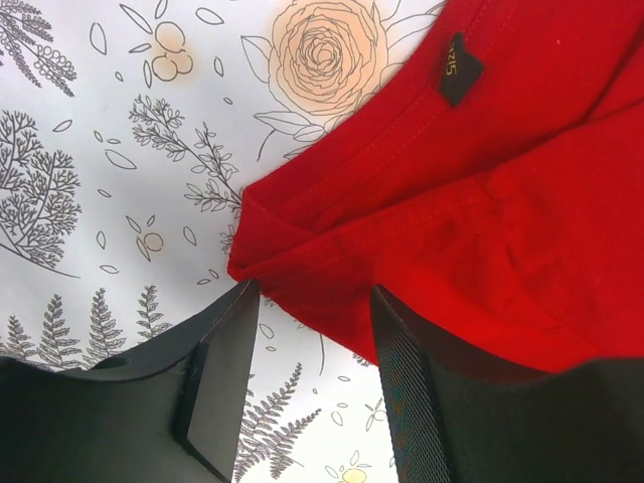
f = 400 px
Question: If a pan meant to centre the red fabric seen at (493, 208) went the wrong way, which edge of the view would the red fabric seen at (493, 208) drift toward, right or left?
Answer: Right.

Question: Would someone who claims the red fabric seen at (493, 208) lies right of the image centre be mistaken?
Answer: No.

